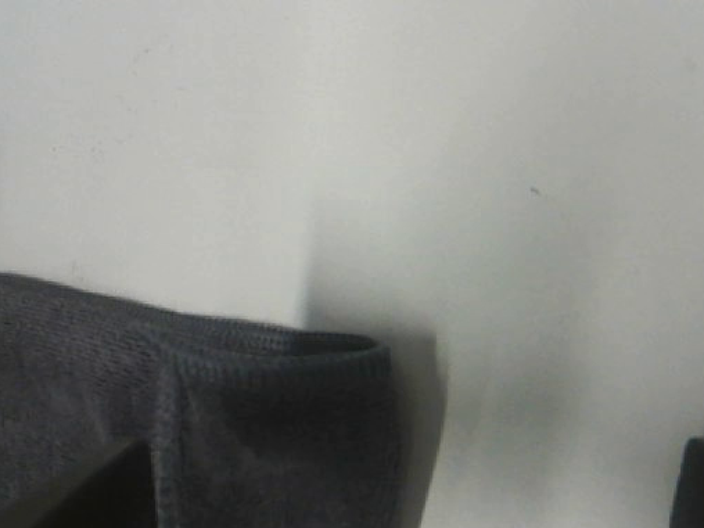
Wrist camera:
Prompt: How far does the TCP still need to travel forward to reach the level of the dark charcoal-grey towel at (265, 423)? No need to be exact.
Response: The dark charcoal-grey towel is 3 centimetres ahead.

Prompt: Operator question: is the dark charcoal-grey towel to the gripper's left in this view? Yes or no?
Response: Yes

